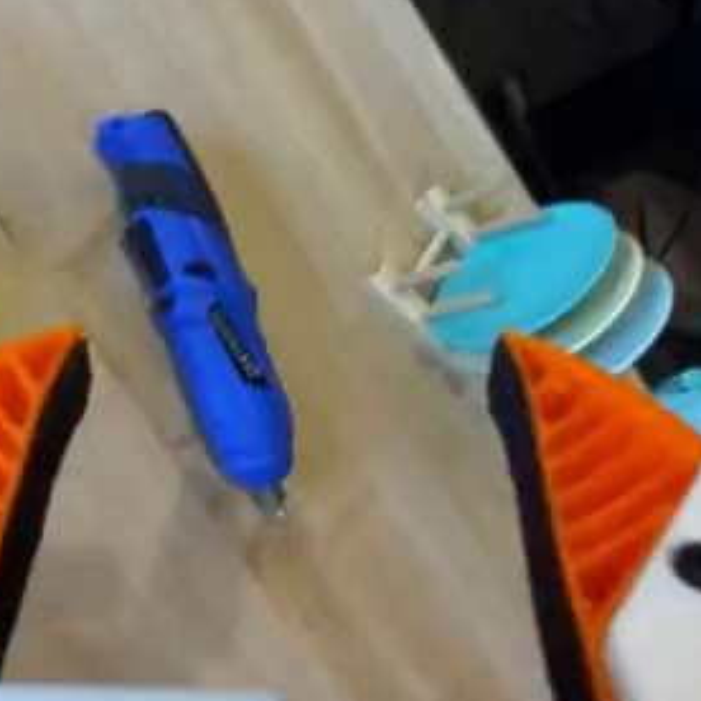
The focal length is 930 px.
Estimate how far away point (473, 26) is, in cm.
183.0
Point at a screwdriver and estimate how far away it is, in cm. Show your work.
Position in the image: (194, 323)
Opposite edges: (132, 116), (281, 505)
Size in the image = sqrt((281 - 132)^2 + (505 - 116)^2) = 417 px
Real size: about 21.9 cm
Distance = focal length * real size / size in the image = 930 * 21.9 / 417 = 48.8 cm
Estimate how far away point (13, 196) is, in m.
0.481
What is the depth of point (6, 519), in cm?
15.2
